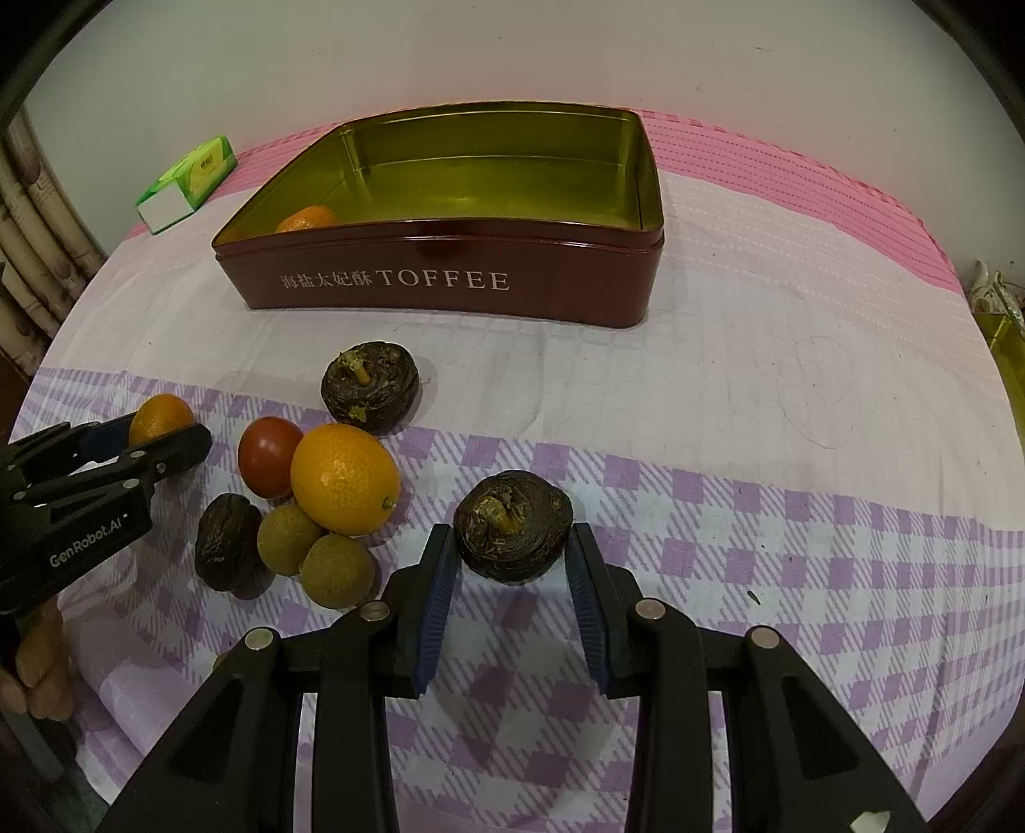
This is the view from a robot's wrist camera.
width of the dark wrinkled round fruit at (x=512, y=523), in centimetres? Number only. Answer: 3.4
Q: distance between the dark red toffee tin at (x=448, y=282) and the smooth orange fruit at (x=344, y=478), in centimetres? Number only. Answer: 9.5
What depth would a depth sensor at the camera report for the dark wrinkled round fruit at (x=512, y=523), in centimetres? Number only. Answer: 11.1
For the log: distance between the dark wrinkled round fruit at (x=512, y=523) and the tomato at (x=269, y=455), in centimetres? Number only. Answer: 8.9
